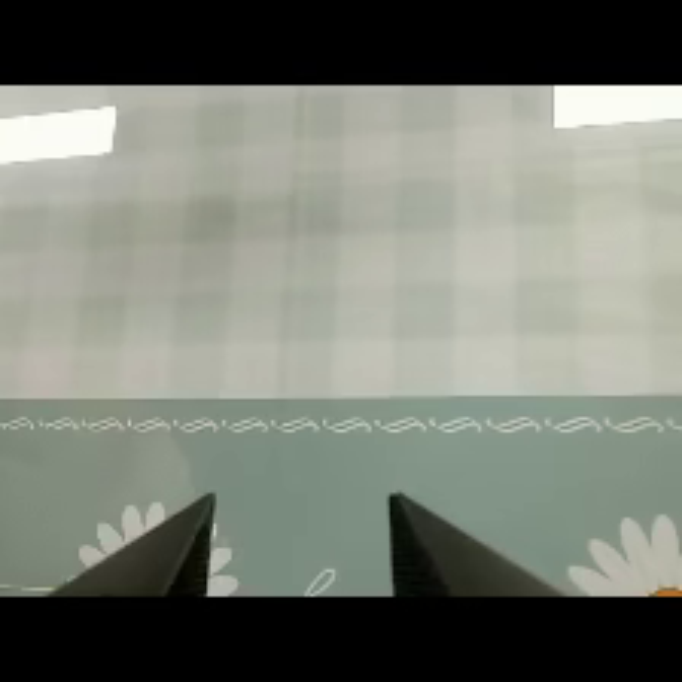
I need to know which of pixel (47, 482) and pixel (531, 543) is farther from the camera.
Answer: pixel (47, 482)
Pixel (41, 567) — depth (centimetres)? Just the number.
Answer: 47.3
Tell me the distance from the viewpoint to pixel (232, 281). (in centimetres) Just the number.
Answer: 50.3
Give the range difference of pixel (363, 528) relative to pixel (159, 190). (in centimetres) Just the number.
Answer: -10.2
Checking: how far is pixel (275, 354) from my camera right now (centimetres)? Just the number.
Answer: 48.0
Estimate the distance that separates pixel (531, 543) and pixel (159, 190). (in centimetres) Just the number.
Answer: 36.3
